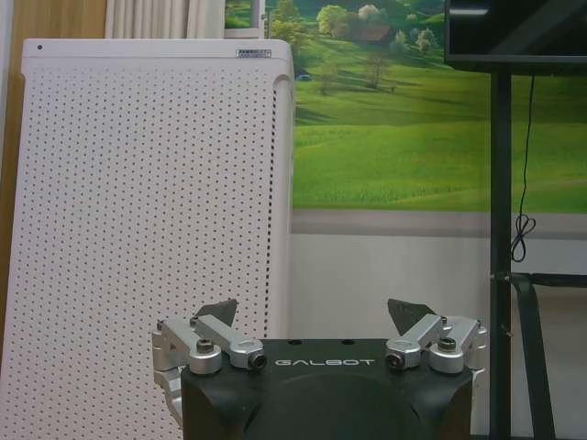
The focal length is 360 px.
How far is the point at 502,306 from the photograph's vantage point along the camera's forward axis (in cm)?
101.1

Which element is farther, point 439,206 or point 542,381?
point 439,206

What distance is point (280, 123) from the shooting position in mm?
707

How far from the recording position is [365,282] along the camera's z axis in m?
1.178

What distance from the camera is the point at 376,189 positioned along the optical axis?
3.903 ft

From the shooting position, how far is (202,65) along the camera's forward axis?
71.1 cm

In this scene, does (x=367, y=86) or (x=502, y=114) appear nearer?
(x=502, y=114)

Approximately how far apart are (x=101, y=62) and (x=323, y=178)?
0.704 m

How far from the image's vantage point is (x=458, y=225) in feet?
3.830

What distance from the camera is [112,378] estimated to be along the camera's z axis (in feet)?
2.249

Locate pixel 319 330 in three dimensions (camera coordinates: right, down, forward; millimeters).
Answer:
(83, 342, 1178)

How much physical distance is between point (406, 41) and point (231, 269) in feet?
3.300

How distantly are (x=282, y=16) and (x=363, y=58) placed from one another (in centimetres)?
31.6

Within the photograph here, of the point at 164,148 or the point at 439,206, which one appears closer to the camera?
the point at 164,148

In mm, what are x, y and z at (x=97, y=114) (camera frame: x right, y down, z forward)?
(-391, -222, 717)

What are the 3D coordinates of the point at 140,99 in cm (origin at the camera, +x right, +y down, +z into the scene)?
(-30.4, -25.0, 71.3)

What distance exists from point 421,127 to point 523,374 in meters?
0.849

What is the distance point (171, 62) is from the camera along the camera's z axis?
28.13 inches

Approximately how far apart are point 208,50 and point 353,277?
2.579ft

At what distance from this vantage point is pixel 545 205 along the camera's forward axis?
115.2cm

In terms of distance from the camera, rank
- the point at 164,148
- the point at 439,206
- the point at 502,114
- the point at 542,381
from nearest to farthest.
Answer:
the point at 164,148 < the point at 542,381 < the point at 502,114 < the point at 439,206

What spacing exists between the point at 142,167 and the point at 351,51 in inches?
33.65

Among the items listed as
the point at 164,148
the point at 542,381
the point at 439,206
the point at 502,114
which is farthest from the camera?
the point at 439,206
